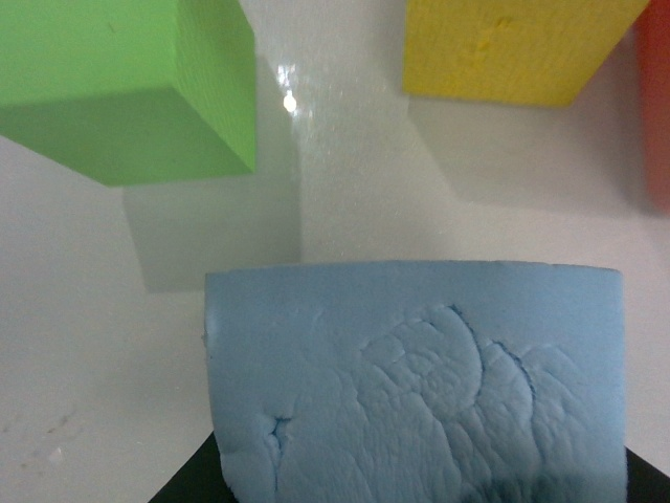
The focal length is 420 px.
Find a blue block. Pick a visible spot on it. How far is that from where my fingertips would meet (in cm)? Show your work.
Where the fingertips would meet: at (368, 350), depth ≈ 10.0 cm
Blue block: at (414, 377), depth ≈ 5.8 cm
Forward = object depth - fingertip depth = 5.8 - 10.0 = -4.2 cm
Right of the fingertips ≈ 0.3 cm
Down from the fingertips ≈ -0.6 cm
Total distance = √(forward² + right² + down²) = √((-4.2)² + 0.3² + (-0.6)²) = 4.3 cm
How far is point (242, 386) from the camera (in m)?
0.061
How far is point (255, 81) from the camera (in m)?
0.173
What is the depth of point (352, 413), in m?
0.058
